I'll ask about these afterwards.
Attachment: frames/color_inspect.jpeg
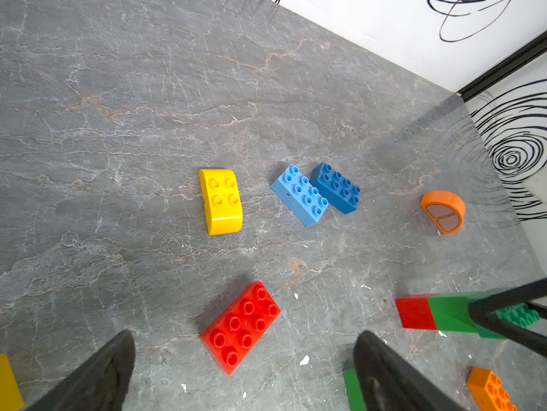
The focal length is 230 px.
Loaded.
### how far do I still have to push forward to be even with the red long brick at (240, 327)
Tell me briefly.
6.2 centimetres.

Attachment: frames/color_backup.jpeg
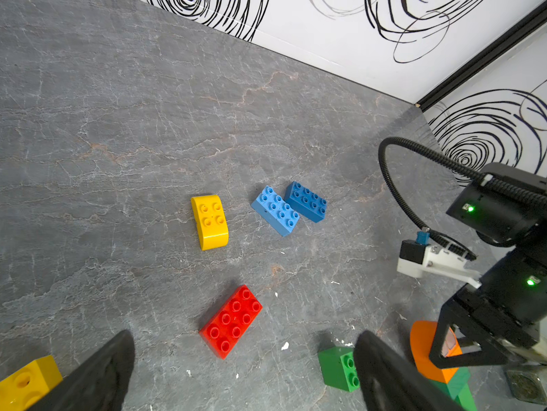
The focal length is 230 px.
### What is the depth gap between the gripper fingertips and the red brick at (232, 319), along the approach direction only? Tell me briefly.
10.0 centimetres along the approach axis.

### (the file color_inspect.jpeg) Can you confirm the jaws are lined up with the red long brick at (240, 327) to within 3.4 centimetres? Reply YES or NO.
NO

